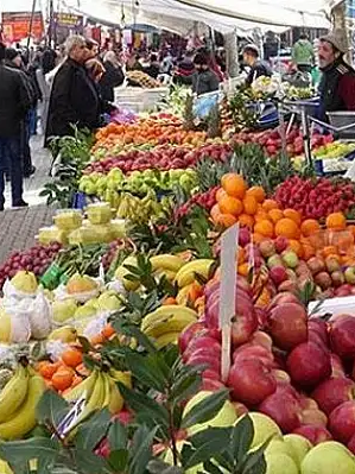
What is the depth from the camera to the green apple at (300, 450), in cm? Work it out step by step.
Opposite edges: (284, 435), (300, 464)
True span across the view ≈ 6.1 cm
Span in pixels = √((300 − 284)² + (464 − 435)²) = 33 px
Focal length ≈ 1120 px
Distance from the camera = focal length × true span / span in pixels = 1120 × 6.1 / 33 = 207.0 cm
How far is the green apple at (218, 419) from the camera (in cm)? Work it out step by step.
Opposite edges: (183, 412), (238, 412)
True span across the view ≈ 10.4 cm
Span in pixels = 238 − 183 = 55 px
Distance from the camera = focal length × true span / span in pixels = 1120 × 10.4 / 55 = 211.8 cm
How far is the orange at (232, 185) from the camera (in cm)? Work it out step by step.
Opposite edges: (220, 185), (247, 185)
True span across the view ≈ 13.6 cm
Span in pixels = 247 − 220 = 27 px
Distance from the camera = focal length × true span / span in pixels = 1120 × 13.6 / 27 = 564.1 cm
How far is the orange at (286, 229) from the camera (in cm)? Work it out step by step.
Opposite edges: (274, 228), (299, 228)
True span across the view ≈ 12.1 cm
Span in pixels = 299 − 274 = 25 px
Distance from the camera = focal length × true span / span in pixels = 1120 × 12.1 / 25 = 542.1 cm
